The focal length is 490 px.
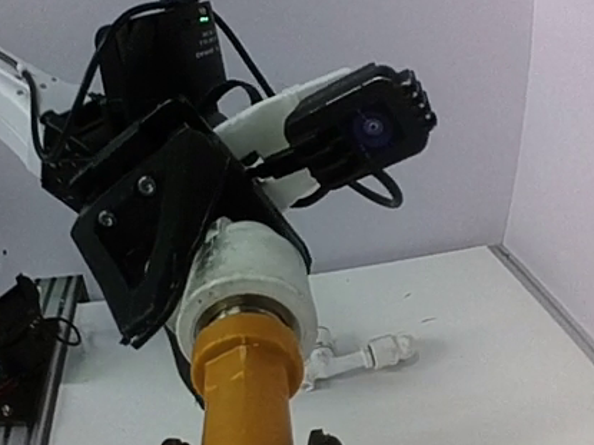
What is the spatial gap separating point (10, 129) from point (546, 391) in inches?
25.21

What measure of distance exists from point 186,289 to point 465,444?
0.484 m

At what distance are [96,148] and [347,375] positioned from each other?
0.440 meters

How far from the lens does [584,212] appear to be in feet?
2.110

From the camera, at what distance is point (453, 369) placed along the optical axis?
23.55 inches

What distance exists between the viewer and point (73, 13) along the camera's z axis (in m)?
0.556

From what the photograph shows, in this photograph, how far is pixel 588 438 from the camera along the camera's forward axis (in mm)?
477

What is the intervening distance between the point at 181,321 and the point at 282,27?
0.580m

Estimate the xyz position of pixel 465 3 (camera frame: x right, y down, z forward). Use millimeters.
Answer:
(258, -322, 661)

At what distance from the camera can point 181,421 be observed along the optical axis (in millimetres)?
535

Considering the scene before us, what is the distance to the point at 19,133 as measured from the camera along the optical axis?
306 mm

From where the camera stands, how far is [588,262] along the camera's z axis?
2.104 feet

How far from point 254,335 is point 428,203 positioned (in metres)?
0.727

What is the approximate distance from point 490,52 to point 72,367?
0.770 m

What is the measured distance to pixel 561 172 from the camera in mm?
687

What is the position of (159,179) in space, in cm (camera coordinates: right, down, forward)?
(-4.9, -1.5, 17.2)

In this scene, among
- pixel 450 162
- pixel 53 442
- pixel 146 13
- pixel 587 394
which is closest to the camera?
pixel 146 13

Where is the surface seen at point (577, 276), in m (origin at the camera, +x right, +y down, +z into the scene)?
(0.427, 0.083, 0.667)

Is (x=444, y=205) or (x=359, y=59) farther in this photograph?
(x=444, y=205)

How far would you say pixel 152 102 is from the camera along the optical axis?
0.253 m

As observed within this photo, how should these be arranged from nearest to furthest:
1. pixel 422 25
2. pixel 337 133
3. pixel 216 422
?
pixel 216 422
pixel 337 133
pixel 422 25

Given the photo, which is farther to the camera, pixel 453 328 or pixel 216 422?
pixel 453 328

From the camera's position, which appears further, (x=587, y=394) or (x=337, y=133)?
(x=587, y=394)
